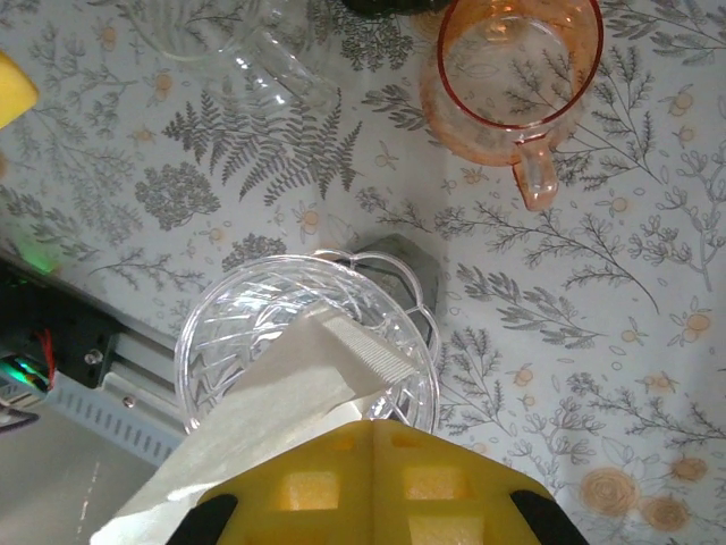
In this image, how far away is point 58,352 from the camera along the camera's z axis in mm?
396

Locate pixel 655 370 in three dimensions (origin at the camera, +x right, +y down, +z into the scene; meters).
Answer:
(0.198, 0.067, 0.301)

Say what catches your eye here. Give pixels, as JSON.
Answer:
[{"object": "coffee filter", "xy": [260, 426]}, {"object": "clear glass dripper", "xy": [233, 311]}]

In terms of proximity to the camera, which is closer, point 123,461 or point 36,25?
point 36,25

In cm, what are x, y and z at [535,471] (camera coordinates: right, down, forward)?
(12.8, 15.1, 33.2)

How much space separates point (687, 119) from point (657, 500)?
26.3 cm

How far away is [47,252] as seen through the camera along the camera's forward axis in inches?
15.42

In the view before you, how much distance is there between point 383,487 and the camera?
2.52 inches

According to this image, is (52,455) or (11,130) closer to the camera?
(11,130)

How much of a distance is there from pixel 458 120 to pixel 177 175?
8.66 inches

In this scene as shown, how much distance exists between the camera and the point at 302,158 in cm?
32.6

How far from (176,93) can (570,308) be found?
0.330 m

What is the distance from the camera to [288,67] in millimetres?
315

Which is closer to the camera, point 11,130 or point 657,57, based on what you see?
point 657,57

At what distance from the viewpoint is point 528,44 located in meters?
0.280

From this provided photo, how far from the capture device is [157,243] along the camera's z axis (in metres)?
0.365

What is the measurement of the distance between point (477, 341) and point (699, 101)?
0.670 ft

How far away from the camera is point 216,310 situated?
17.4 centimetres
